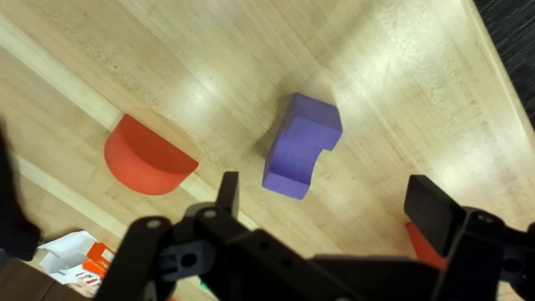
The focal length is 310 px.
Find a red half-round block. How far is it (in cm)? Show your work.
Pixel: (146, 167)
Endpoints: (108, 137), (178, 185)
Apparent span = √((178 - 108)² + (185 - 137)²) = 85 px
Real span ≈ 7.4 cm
Depth = focal length × real span / apparent span = 310 × 7.4 / 85 = 27.0 cm
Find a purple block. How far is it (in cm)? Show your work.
Pixel: (293, 156)
Endpoints: (283, 194), (322, 102)
Apparent span = √((322 - 283)² + (194 - 102)²) = 100 px
Real span ≈ 8.1 cm
Depth = focal length × real span / apparent span = 310 × 8.1 / 100 = 25.1 cm
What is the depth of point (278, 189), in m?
0.250
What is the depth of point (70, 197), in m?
0.346
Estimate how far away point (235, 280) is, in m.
0.094
